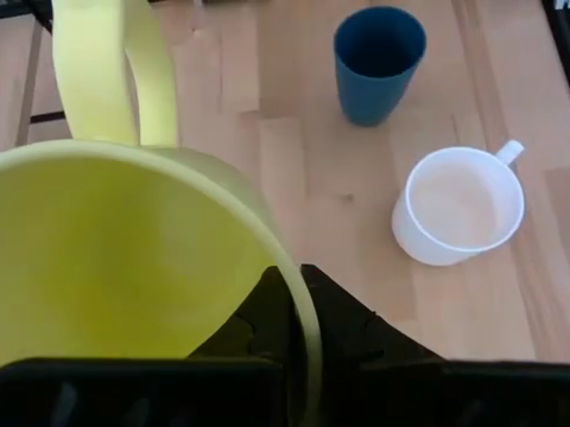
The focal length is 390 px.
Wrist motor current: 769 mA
Query: Check whether the distance from the camera to pixel (302, 45) exceeds 92cm.
Result: nope
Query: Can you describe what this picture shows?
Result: A large pale yellow cup is close to the camera at the left, with a dark blue cup and a white mug on a light wooden surface beyond it and black gripper parts along the bottom.
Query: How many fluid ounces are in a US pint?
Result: There are 16 US fluid ounces in a US pint.
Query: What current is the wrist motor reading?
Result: 769 mA
Query: Depth to the handle at (100, 71), please. A rough figure will do.
Result: 8cm
Query: distance between pixel (302, 45) and the handle at (100, 71)? A rough figure will do.
Result: 44cm
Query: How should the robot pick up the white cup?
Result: Gently, by its handle or rim, keeping it upright.
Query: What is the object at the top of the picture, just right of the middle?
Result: It is a dark blue cup without a handle.
